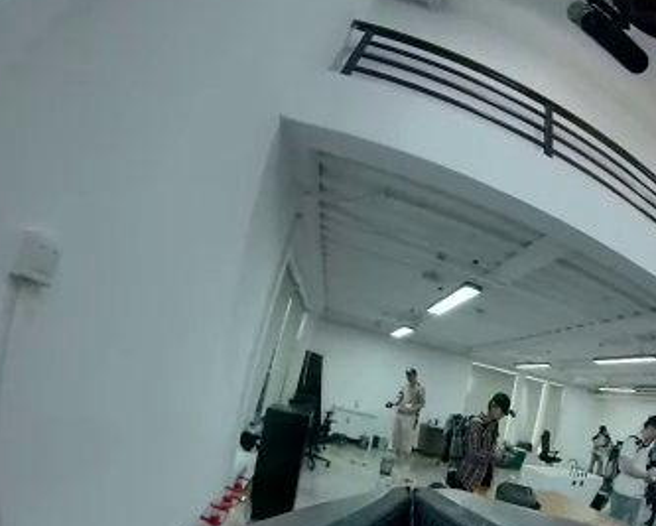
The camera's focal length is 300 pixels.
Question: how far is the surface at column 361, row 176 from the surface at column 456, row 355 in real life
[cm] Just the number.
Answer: 470.5

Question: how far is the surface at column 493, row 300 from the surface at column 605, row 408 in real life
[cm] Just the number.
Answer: 489.0

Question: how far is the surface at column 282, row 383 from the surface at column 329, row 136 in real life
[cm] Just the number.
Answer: 429.3

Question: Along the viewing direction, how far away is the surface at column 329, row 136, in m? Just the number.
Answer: 1.661

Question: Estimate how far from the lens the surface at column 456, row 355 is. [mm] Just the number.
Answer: 5489

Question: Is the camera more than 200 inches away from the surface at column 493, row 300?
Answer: No.

